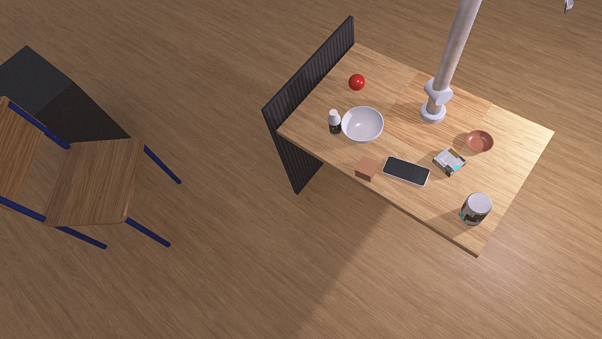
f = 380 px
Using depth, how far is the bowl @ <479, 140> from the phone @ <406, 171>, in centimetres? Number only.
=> 29
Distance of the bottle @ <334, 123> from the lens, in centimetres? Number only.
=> 138
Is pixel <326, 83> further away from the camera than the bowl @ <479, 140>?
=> Yes
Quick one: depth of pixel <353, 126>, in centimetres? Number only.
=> 145
